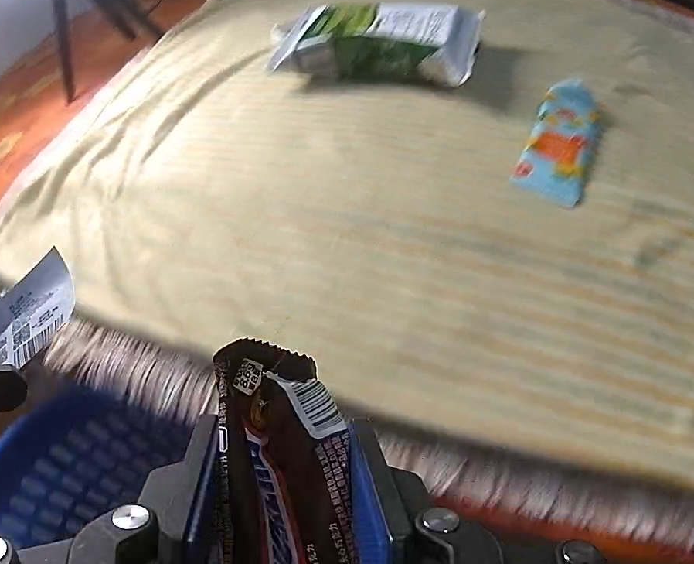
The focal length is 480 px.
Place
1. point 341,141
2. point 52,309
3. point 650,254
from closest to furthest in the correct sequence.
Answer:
point 52,309 < point 650,254 < point 341,141

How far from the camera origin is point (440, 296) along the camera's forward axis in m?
0.20

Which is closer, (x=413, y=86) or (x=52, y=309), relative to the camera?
(x=52, y=309)

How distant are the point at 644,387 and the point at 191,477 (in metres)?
0.17

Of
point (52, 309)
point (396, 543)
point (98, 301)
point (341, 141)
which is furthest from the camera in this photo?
point (341, 141)

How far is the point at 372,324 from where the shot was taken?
0.20 meters

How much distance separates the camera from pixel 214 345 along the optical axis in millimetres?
200

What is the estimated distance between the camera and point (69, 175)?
0.31m

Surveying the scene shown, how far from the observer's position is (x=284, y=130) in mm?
290

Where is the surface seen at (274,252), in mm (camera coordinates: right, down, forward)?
(-35, -14, 228)

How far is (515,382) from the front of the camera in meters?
0.17

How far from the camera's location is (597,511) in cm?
14.2

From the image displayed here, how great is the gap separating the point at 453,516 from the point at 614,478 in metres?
0.11

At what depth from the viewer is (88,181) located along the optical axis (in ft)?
0.97

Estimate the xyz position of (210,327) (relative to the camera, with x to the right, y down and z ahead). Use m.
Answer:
(-0.061, 0.020, 0.207)

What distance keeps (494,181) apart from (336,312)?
0.11 metres

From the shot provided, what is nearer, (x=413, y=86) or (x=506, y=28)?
(x=413, y=86)

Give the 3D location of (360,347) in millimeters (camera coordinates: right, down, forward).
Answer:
(6, 26, 191)

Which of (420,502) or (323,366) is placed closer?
(420,502)

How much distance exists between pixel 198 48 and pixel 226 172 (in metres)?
0.22

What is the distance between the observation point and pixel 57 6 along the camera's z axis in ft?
1.24

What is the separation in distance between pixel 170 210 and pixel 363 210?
11.4cm

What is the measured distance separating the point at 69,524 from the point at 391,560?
13.83 inches
